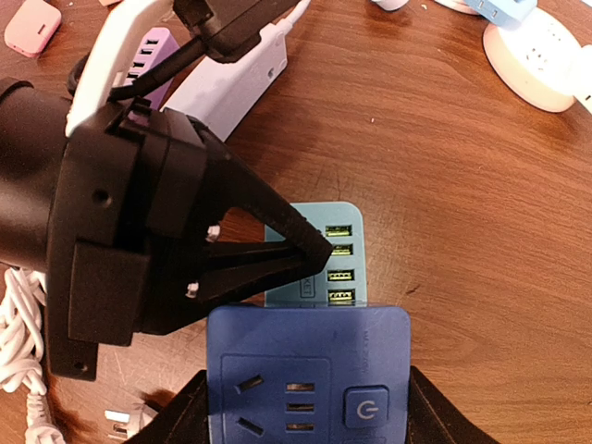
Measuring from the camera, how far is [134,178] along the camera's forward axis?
0.183 ft

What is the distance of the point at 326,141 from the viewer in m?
0.195

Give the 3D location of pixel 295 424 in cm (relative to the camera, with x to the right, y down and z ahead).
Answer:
(-0.1, 5.8, 7.6)

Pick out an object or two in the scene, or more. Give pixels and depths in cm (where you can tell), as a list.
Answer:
- pink block [32,23]
- blue socket strip [310,370]: 8.0 cm
- round white socket [541,51]: 16.9 cm

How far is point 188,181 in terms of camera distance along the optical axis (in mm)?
61

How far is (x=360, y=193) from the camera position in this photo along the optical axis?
187 mm

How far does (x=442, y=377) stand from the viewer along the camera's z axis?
0.162 metres

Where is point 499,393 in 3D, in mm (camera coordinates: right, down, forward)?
(131, 114, 156)

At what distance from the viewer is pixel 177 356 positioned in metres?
0.174

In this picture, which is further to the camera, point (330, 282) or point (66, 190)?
point (330, 282)

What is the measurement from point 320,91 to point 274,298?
14.0cm

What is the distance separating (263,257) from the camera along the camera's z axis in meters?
0.130

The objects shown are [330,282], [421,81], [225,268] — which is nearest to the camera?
[225,268]

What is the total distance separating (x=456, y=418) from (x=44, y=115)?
130 millimetres

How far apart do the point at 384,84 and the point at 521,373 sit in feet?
0.726

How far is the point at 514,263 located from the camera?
0.563 ft

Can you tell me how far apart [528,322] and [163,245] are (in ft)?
0.708

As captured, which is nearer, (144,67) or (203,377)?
(203,377)
